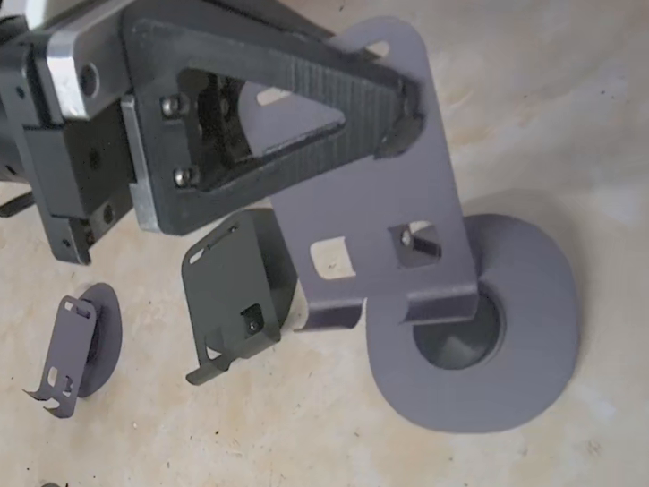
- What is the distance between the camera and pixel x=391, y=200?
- The estimated depth of pixel x=391, y=200 from the camera is 22.0 centimetres.
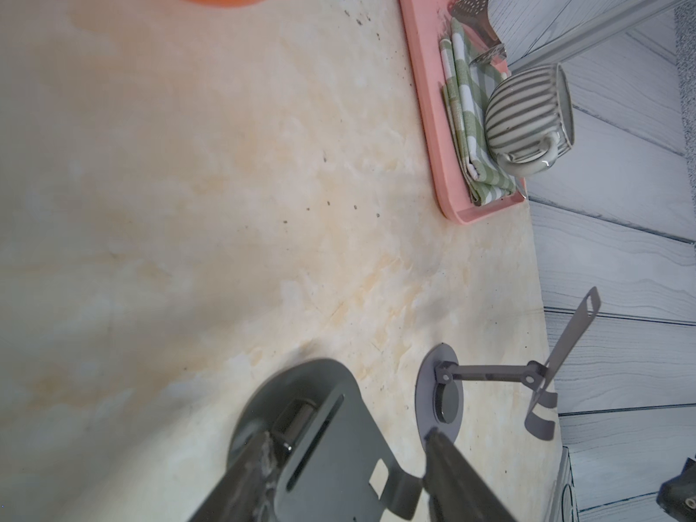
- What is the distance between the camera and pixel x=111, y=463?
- The estimated depth of pixel x=111, y=463 from the camera is 8.5 centimetres.
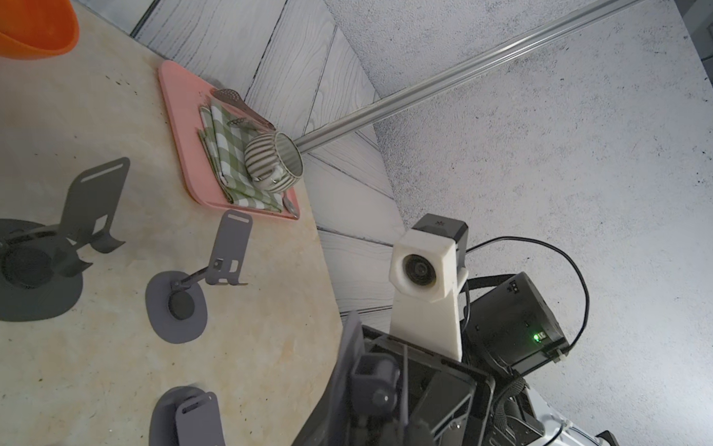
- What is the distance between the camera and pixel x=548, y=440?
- The estimated depth of pixel x=548, y=440 from the camera is 29.1 centimetres.
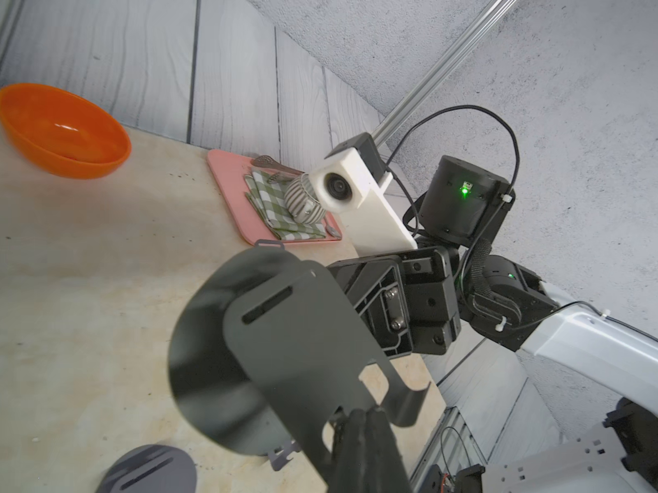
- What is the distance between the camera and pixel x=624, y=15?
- The estimated depth of pixel x=624, y=15 from the camera is 49.0 centimetres.
